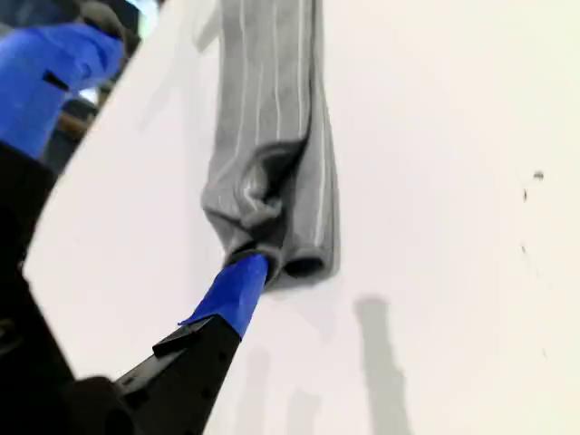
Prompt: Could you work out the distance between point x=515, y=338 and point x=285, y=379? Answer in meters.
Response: 0.126 m.

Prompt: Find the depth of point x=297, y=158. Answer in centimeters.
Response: 26.5 cm.

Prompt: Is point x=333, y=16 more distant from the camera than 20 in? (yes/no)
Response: No.

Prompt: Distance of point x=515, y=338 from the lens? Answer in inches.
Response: 6.1 in.

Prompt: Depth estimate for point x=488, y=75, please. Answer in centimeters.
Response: 19.7 cm.

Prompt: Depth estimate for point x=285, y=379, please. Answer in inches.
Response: 9.1 in.

